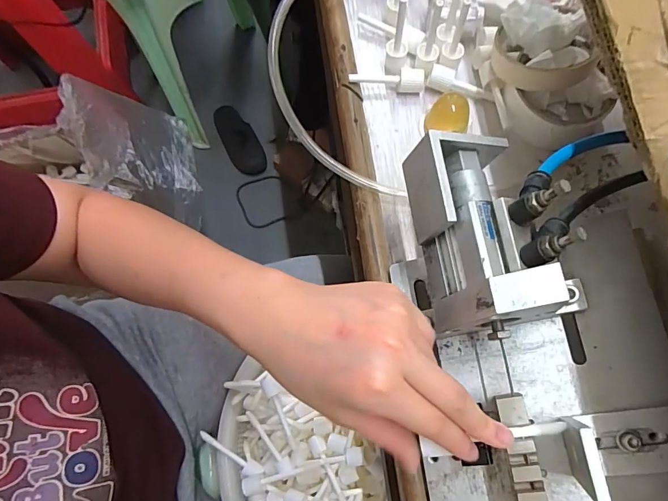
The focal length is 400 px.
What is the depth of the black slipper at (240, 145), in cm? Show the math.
Opposite edges: (222, 105), (257, 175)
Physical size across the view: about 21.8 cm
Apparent size = sqrt((257 - 222)^2 + (175 - 105)^2) = 78 px
Depth = focal length * physical size / apparent size = 400 * 21.8 / 78 = 111.8 cm
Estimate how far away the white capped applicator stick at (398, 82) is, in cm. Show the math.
Opposite edges: (348, 80), (425, 80)
Physical size across the view: about 6.7 cm
Apparent size = 425 - 348 = 77 px
Depth = focal length * physical size / apparent size = 400 * 6.7 / 77 = 34.8 cm
